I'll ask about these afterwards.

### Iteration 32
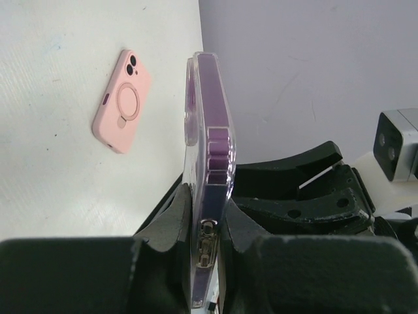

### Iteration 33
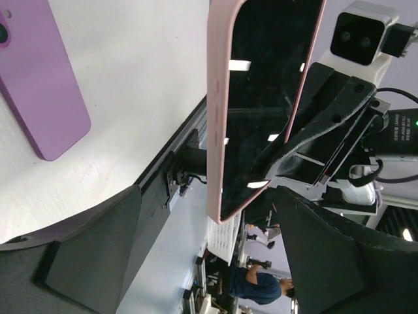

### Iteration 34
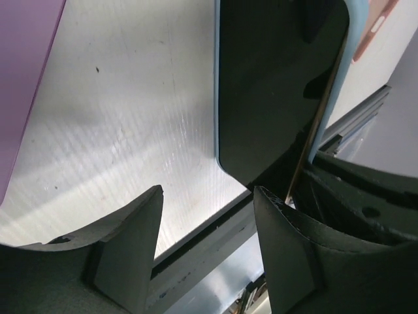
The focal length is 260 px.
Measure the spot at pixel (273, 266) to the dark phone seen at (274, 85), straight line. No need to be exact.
4 inches
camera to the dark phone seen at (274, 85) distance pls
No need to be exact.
6 inches
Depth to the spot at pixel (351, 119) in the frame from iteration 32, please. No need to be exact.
29 inches
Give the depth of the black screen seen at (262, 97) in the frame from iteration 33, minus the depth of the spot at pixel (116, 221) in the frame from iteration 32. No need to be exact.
-10 inches
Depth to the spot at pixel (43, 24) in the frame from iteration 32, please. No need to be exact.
10 inches
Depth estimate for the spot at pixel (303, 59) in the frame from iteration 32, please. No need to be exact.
27 inches
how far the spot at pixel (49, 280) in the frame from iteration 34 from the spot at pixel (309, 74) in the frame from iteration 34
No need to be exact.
6 inches
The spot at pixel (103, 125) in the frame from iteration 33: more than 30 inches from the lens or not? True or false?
False
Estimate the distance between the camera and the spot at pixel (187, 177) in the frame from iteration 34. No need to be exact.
9 inches
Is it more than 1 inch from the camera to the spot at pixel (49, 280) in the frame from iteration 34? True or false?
True
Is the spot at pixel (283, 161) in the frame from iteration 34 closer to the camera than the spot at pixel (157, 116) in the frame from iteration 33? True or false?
True
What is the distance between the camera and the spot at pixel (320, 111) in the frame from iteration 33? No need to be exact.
9 inches
